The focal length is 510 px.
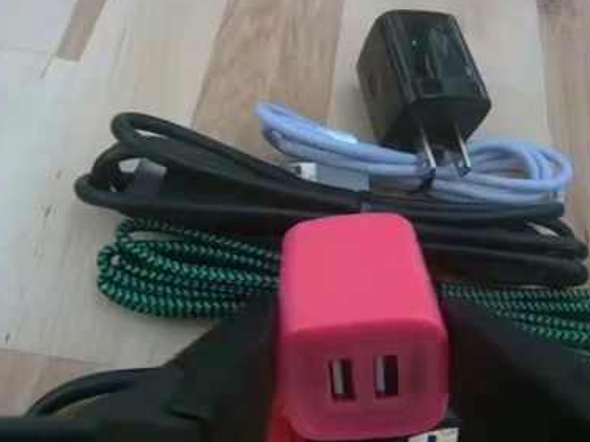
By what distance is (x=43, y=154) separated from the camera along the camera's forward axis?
16.6 centimetres

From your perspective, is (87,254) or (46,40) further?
(46,40)

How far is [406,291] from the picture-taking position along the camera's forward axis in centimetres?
9.8

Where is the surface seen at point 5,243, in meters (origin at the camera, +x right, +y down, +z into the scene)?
(-0.085, 0.006, 0.152)

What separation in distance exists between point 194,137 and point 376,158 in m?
0.06

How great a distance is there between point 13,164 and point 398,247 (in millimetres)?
125

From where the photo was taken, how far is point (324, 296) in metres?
0.10

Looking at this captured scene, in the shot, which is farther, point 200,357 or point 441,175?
point 441,175

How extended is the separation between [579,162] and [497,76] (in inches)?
1.88

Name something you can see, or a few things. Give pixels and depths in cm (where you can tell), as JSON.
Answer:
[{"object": "red charger block", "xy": [361, 323], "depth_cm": 9.3}, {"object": "green braided cable", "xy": [202, 274]}, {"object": "pale lilac cable", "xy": [436, 162]}, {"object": "black plug adapter", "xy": [424, 73], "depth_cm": 16.0}, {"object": "black cable", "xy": [280, 200]}]

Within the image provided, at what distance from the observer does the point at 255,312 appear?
3.77 inches

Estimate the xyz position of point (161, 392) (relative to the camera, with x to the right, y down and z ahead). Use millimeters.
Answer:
(-17, 22, 64)

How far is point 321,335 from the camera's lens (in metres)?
0.09

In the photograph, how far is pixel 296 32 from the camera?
0.668 ft

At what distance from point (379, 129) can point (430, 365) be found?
3.71 inches

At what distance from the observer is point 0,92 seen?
0.571 feet

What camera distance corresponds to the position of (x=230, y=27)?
200 mm

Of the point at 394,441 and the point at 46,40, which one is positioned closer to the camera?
the point at 394,441
